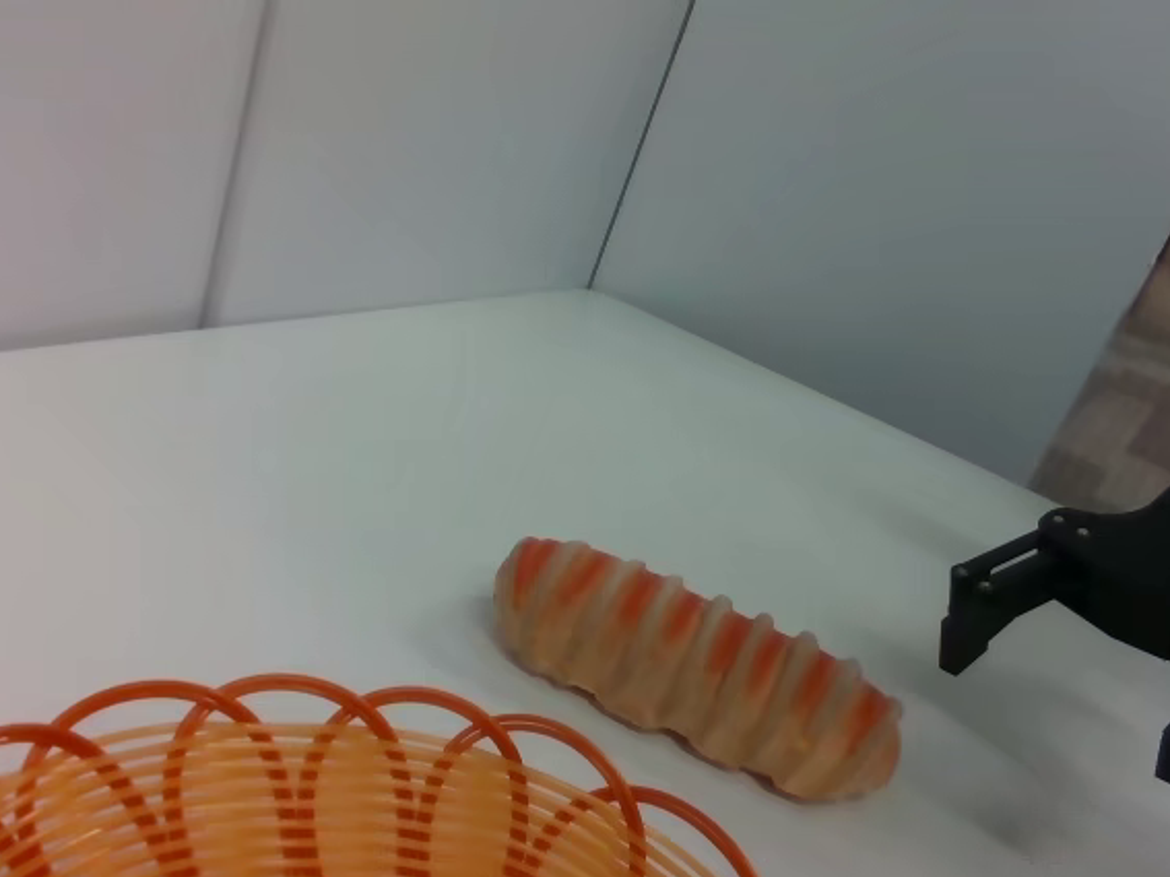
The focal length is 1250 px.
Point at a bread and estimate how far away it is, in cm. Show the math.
Pixel: (696, 665)
Opposite edges: (496, 579), (896, 761)
Span in the image = sqrt((896 - 496)**2 + (761 - 579)**2) = 439 px
Physical span ~ 13.5 cm
Distance from the camera = focal length * physical span / span in the image = 1250 * 13.5 / 439 = 38.4 cm
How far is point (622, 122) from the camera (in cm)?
84.5
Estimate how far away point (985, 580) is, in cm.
40.6
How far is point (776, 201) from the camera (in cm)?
89.0
